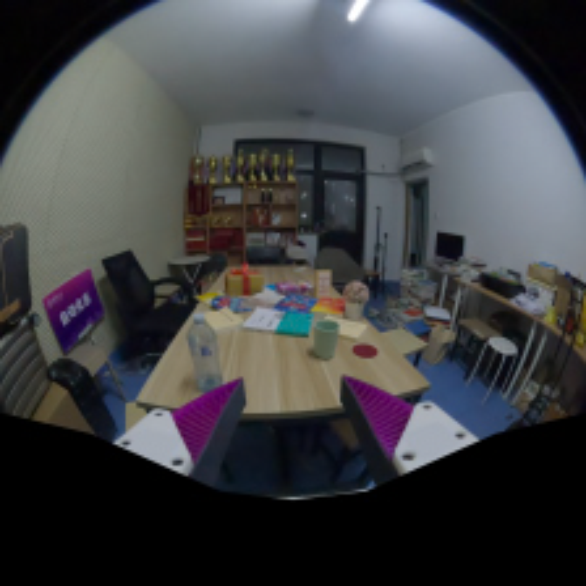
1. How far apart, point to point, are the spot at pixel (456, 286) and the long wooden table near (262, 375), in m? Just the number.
3.16
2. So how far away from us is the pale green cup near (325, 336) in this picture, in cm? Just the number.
69
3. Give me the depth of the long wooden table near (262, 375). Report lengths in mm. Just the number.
629
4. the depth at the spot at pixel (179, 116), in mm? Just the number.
2127
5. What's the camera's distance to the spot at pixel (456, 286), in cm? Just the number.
266
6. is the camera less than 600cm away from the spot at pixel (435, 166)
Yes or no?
Yes.
